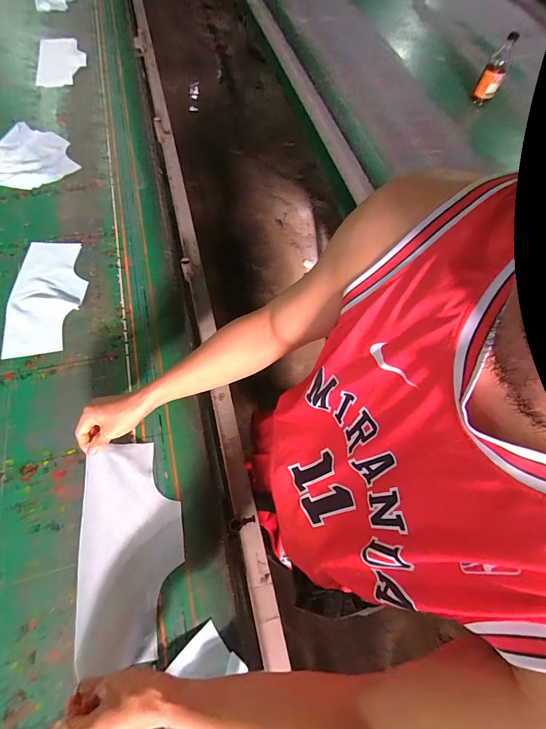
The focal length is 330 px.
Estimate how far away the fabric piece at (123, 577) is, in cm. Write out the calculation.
Edge pixels: (135, 443), (126, 668)
Actual span ≈ 34.5 cm
Span in pixels = √((135 − 126)² + (668 − 443)²) = 225 px
Depth = focal length × actual span ÷ span in pixels = 330 × 34.5 ÷ 225 = 50.6 cm
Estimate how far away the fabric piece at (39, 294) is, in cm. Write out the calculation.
Edge pixels: (67, 243), (24, 357)
Actual span ≈ 26.3 cm
Span in pixels = √((67 − 24)² + (357 − 243)²) = 122 px
Depth = focal length × actual span ÷ span in pixels = 330 × 26.3 ÷ 122 = 71.1 cm
